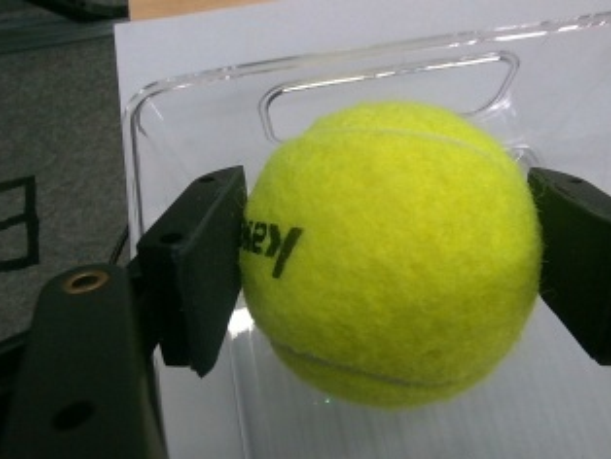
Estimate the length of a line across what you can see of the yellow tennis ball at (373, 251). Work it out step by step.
True size ≈ 6.4 cm
Edges: (244, 235), (538, 272)
Apparent size = √((538 - 244)² + (272 - 235)²) = 296 px
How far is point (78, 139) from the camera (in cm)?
96.6
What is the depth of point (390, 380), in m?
0.087
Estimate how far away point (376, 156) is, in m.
0.082
